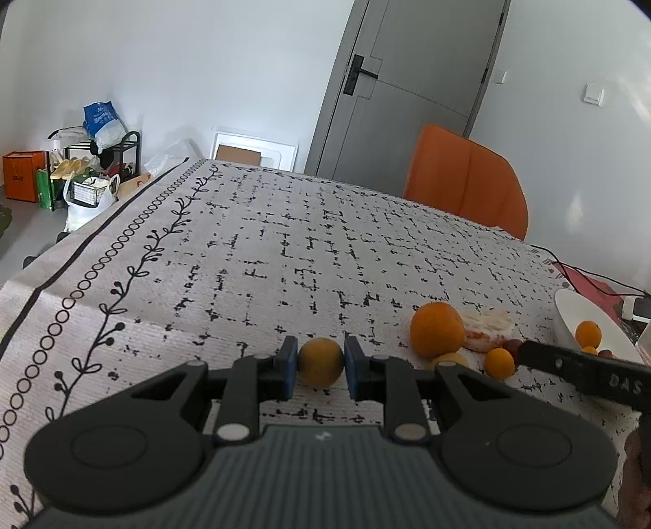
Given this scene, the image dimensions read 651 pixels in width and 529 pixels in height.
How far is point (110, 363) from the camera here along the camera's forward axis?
4.94 inches

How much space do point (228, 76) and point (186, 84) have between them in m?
0.236

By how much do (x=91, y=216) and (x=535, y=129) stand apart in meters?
2.137

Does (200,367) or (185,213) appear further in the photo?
(185,213)

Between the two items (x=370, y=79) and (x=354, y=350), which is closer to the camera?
(x=354, y=350)

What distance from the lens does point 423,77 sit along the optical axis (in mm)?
1339

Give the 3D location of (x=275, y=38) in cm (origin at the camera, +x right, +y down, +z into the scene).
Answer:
(-23.9, -118.7, 118.6)

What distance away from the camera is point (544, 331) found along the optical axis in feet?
0.887

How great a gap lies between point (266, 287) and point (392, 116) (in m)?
1.579

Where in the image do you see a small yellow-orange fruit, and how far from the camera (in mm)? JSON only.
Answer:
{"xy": [320, 363], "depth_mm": 132}

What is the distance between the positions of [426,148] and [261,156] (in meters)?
1.086

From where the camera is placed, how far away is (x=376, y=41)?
4.001 feet

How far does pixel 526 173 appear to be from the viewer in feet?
3.512

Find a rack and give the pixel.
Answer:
[49, 178]

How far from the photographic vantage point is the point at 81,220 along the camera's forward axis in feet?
3.758

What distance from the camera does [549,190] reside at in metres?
0.940

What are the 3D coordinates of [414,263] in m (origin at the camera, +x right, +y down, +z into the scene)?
(0.095, -0.009, 0.303)

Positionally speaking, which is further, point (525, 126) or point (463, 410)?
point (525, 126)

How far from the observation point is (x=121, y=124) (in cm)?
128.1
